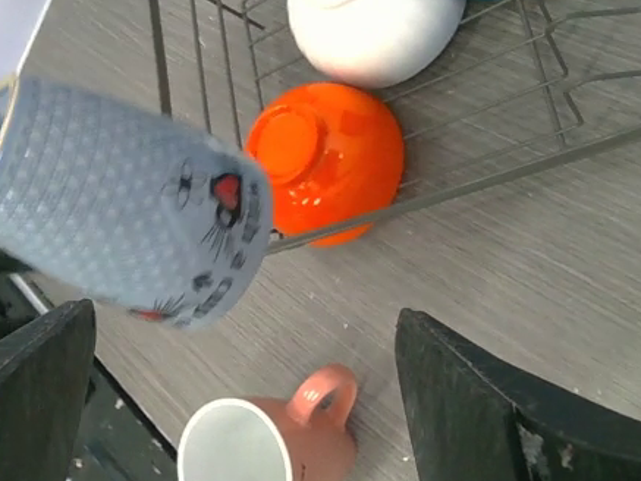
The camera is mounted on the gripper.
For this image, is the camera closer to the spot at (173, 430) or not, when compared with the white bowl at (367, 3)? No.
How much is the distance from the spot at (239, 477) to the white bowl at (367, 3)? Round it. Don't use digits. Thirty centimetres.
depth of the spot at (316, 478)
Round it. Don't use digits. Thirty-six centimetres.
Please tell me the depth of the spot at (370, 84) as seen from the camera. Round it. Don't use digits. Forty-two centimetres.
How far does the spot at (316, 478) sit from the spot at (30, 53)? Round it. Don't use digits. Fifty-eight centimetres.
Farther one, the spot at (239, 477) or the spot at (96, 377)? The spot at (96, 377).
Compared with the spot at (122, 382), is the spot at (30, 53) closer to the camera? No.
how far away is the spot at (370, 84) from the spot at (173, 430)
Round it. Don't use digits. Thirty-one centimetres.
